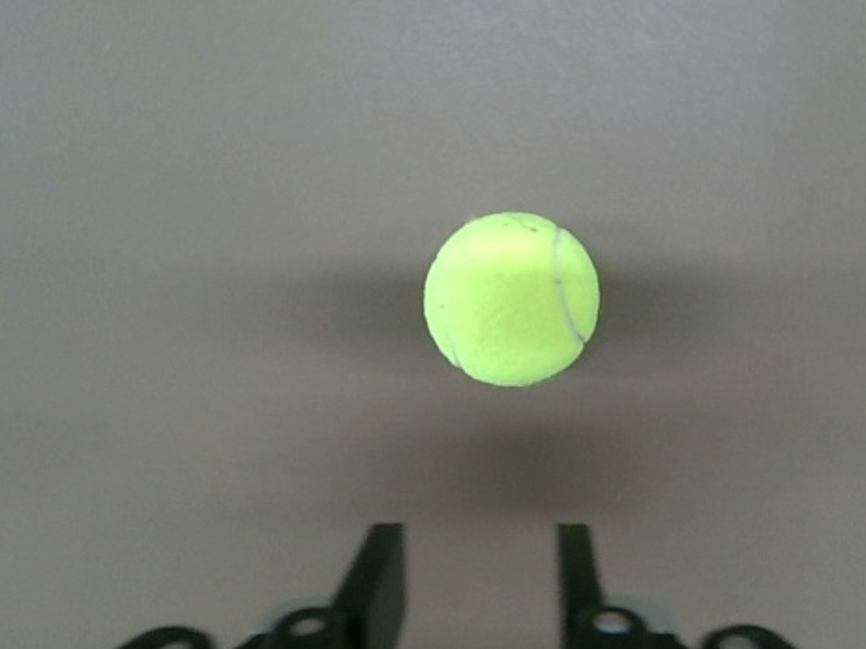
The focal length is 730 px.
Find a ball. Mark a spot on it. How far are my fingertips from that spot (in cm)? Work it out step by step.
Where the fingertips would meet: at (477, 564), depth ≈ 16.4 cm
Ball: at (512, 299), depth ≈ 25.2 cm
Ahead = object depth − fingertip depth = 25.2 − 16.4 = 8.8 cm
Right of the fingertips ≈ 0.7 cm
Down from the fingertips ≈ -5.9 cm
Total distance = √(ahead² + right² + down²) = √(8.8² + 0.7² + (-5.9)²) = 10.6 cm
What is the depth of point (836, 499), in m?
0.32
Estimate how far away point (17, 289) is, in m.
0.31
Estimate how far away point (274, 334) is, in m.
0.31
